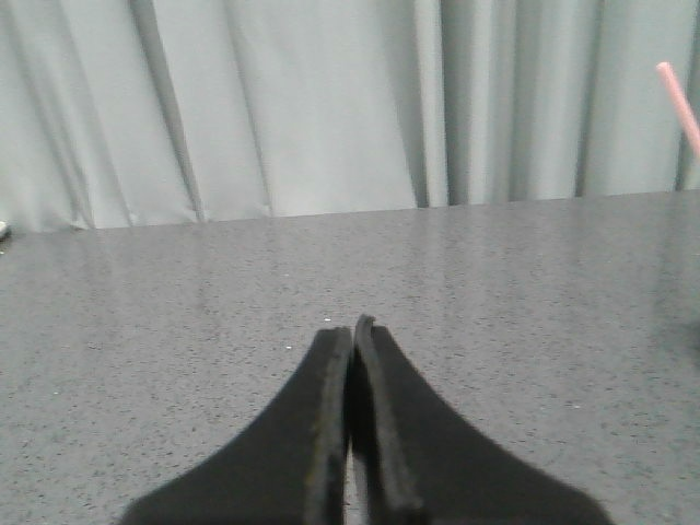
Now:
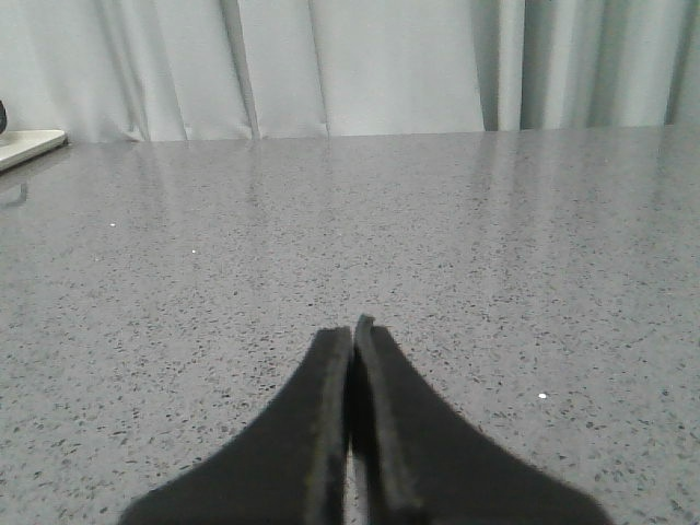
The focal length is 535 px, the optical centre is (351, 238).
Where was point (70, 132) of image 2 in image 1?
[12, 224]
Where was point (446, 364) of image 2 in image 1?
hidden
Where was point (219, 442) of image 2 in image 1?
out of view
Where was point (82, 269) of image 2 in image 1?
[36, 403]
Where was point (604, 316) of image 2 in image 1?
[514, 433]
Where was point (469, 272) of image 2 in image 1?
hidden
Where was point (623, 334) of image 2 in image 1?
[529, 453]
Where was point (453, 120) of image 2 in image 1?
[387, 199]
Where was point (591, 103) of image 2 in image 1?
[509, 178]
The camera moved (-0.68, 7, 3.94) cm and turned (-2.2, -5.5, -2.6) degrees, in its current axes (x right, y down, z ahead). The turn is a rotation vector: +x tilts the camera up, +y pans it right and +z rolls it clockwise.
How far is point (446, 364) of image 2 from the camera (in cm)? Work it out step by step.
Same point in image 1: hidden, so can't triangulate
Depth ≈ 25.0 cm
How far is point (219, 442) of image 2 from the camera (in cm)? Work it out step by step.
Same point in image 1: out of view, so can't triangulate
Depth ≈ 21.2 cm
